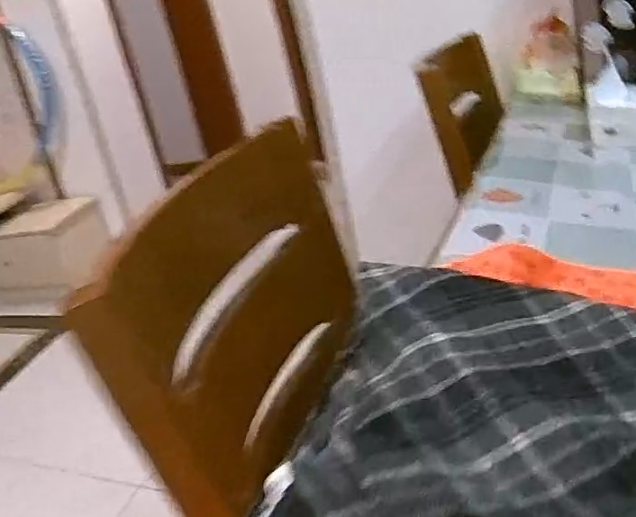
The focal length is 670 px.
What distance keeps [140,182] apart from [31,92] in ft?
2.071

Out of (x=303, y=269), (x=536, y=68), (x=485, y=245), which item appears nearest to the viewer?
(x=485, y=245)

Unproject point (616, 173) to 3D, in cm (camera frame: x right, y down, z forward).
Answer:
(37.8, -12.2, 79.1)

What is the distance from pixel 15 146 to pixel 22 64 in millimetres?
414

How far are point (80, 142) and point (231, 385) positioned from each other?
2433mm

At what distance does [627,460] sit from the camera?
323 millimetres

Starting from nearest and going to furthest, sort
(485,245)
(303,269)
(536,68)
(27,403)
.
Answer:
(485,245), (303,269), (536,68), (27,403)

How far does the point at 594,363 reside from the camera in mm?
413

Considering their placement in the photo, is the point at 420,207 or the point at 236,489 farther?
the point at 420,207

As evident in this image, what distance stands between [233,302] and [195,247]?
8.4 centimetres

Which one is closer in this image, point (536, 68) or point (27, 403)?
point (536, 68)

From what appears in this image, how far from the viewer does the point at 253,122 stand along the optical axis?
3.860 m

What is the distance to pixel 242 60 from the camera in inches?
144.39

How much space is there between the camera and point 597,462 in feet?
1.061

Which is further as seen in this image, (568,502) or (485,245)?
(485,245)

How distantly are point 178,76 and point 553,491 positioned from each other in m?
3.776

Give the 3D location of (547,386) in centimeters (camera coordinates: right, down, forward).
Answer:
(14.2, 7.1, 39.3)

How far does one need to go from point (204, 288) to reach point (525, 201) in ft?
1.245

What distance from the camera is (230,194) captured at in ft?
2.078

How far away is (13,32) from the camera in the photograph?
2503mm

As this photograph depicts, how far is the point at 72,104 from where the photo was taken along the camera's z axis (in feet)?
8.721

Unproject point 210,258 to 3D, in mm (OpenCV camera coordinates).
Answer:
(-94, -1, 589)

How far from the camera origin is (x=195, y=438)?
1.426 feet
